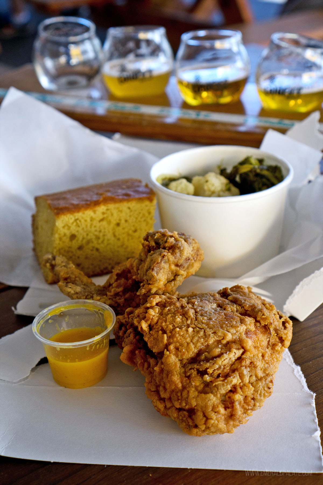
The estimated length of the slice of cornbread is 10.5 centimeters.
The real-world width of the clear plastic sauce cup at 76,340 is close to 5.9 centimeters.
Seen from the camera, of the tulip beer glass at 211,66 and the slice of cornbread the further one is the tulip beer glass.
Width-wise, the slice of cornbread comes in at 7.3 centimeters.
